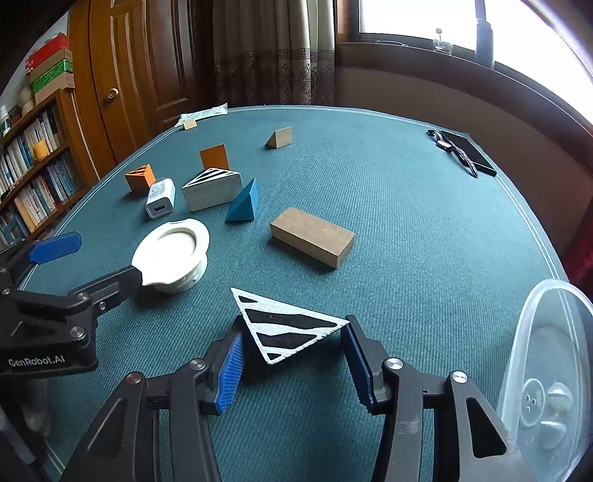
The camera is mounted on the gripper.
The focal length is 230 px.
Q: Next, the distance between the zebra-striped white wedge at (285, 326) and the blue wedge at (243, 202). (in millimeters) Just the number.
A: 120
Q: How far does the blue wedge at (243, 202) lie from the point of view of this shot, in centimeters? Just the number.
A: 18.0
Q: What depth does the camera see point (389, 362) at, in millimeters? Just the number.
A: 75
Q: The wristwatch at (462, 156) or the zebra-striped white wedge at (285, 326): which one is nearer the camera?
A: zebra-striped white wedge
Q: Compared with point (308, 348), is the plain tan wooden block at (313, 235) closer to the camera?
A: no
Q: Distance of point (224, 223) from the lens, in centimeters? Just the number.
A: 19.4
